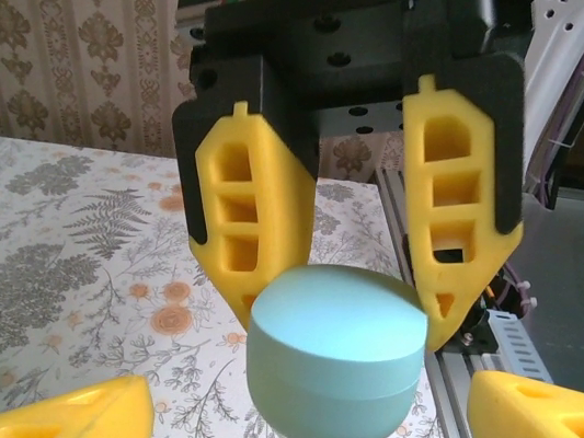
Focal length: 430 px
- Which of the point at (225, 12) or the point at (352, 370) is the shorter distance from the camera?
1) the point at (352, 370) 2) the point at (225, 12)
- 1)
- Please determine whether the point at (461, 268) is closer to the camera than the case at (336, 357).
1) No 2) Yes
- 1)
- What is the distance between the camera and the point at (415, 320)?
1) 3.7 inches 2) 1.8 inches
- 1)
- If I drew a straight line from the case at (336, 357) to the point at (9, 179), how long would it be?
1) 26.1 inches 2) 15.7 inches
- 1)
- Which is farther out, the point at (19, 216) or the point at (267, 395)?
1) the point at (267, 395) 2) the point at (19, 216)
- 2)
